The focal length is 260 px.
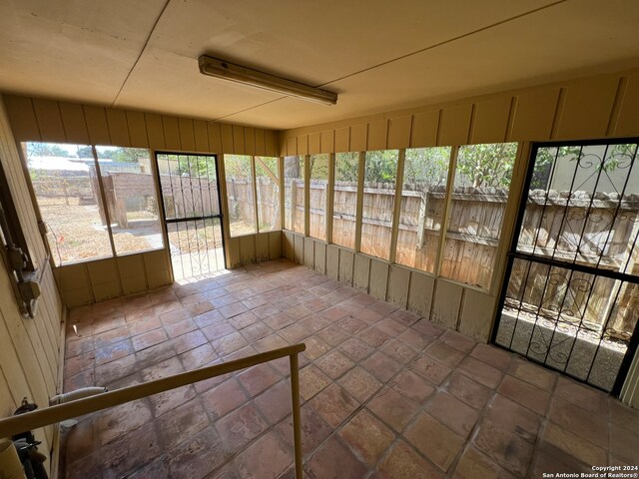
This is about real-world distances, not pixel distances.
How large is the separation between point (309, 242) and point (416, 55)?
3.49 m

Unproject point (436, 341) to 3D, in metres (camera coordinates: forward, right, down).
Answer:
(2.78, 1.27, 1.11)

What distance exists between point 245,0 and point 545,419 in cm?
322

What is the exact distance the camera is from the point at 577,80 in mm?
1980

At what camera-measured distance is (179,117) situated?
12.3 feet

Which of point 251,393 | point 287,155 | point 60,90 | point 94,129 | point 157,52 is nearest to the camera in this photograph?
point 157,52

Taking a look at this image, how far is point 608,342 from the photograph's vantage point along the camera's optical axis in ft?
8.26

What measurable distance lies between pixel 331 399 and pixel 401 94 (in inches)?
111

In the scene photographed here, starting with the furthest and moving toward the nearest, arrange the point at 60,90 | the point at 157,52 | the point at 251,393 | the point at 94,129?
the point at 94,129, the point at 60,90, the point at 251,393, the point at 157,52

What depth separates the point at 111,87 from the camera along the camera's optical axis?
2410 mm

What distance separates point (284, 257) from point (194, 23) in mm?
4406

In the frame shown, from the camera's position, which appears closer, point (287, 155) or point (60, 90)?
point (60, 90)

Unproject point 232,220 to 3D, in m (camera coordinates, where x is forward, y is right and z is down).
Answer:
(4.73, -1.61, -0.36)

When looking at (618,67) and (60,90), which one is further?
(60,90)

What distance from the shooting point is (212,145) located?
4.15 meters

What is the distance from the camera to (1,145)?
6.95 ft

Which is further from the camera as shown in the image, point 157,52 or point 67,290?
point 67,290

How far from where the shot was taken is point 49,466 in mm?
1478

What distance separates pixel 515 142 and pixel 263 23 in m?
2.36

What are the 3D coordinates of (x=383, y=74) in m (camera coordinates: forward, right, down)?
(1.98, 0.50, -1.28)

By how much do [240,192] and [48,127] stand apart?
98.3 inches

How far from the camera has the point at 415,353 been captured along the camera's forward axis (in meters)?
2.58

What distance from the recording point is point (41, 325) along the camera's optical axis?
203 cm
